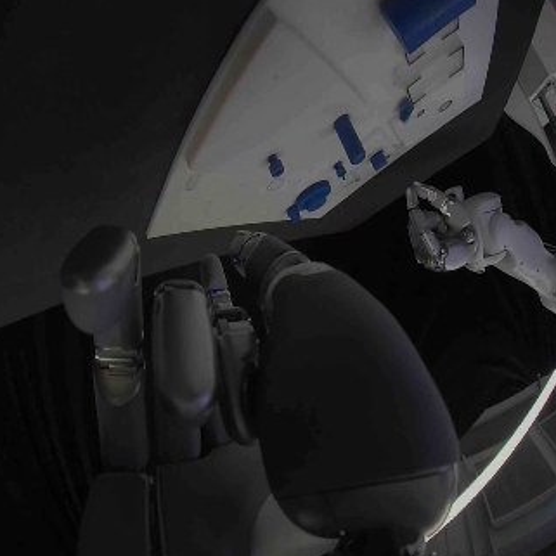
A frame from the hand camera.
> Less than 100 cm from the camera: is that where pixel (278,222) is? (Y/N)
Y
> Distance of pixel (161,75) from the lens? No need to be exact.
11 cm
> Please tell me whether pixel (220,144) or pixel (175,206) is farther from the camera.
Pixel (175,206)
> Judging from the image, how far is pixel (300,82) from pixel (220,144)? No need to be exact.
6 cm
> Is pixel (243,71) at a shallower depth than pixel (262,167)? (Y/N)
Y
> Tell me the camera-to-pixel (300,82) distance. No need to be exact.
14 cm
